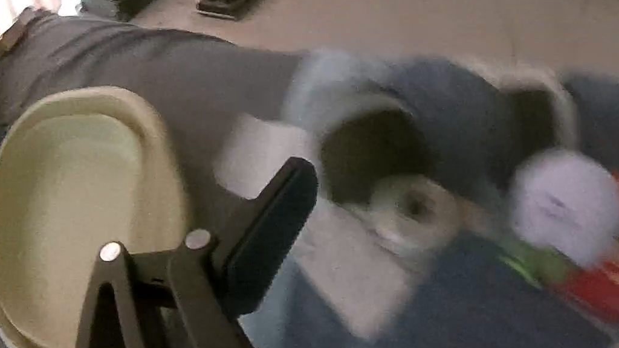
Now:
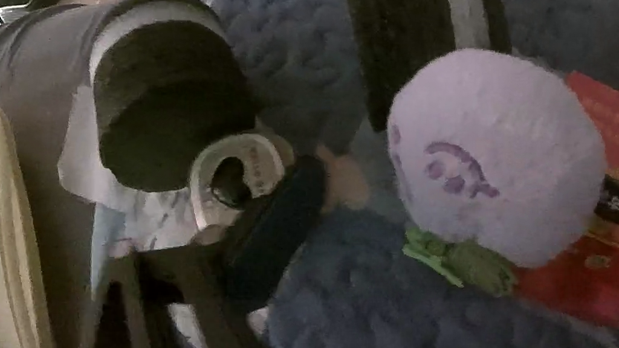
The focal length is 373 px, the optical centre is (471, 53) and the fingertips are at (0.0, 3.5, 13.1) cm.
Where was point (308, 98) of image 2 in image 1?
[453, 163]
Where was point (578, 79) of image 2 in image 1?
out of view
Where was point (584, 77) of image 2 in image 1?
out of view
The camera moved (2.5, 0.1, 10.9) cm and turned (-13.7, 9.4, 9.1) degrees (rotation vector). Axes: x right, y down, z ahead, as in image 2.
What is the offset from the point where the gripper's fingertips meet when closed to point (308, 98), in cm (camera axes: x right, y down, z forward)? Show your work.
In image 1: (453, 163)
Lens distortion: too large to triangulate
Depth by eye ≈ 16.0 cm
Right of the camera ≈ -7.5 cm
Down from the camera ≈ 2.1 cm
Offset = (right, down, depth) - fingertips = (-7.5, 2.1, 16.0) - (0.0, 3.5, 13.1) = (-7.5, -1.4, 2.9) cm
Between the fingers? no
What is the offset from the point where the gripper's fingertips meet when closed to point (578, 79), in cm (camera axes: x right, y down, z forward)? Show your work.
In image 1: out of view, so can't triangulate
Depth by eye ≈ 15.7 cm
Right of the camera ≈ 4.7 cm
Down from the camera ≈ 1.1 cm
Offset = (right, down, depth) - fingertips = (4.7, 1.1, 15.7) - (0.0, 3.5, 13.1) = (4.7, -2.4, 2.6) cm
Between the fingers? no
